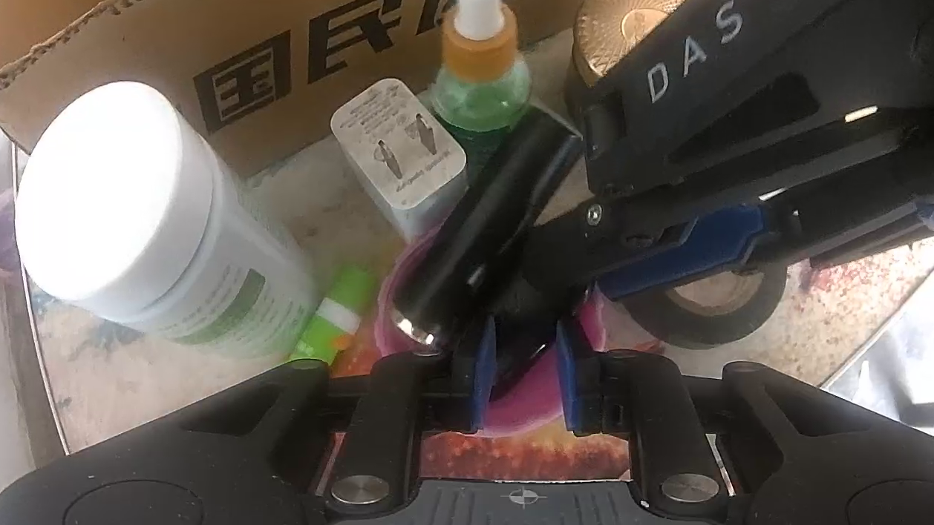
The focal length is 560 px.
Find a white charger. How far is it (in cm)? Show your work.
Position in the image: (399, 155)
Opposite edges: (363, 185), (441, 125)
Size in the image = √((441 - 363)² + (185 - 125)²) = 98 px
Physical size ≈ 2.8 cm
Distance = focal length · physical size / size in the image = 560 · 2.8 / 98 = 16.0 cm
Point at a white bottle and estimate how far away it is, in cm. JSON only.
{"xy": [146, 222], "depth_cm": 8.3}
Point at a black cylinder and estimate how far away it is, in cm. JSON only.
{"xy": [484, 240], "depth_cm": 14.3}
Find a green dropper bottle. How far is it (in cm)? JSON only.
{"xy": [480, 73], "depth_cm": 14.2}
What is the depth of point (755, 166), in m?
0.084
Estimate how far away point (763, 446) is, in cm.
7.3
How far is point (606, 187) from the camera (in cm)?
9.0
